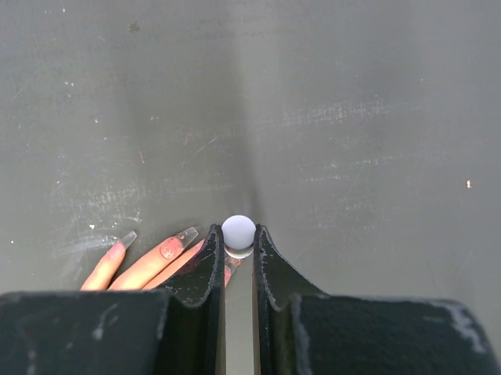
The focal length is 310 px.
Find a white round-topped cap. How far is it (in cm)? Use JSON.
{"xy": [239, 228], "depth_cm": 13.0}
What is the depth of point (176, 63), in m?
0.164
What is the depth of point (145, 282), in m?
0.175
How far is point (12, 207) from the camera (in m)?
0.187
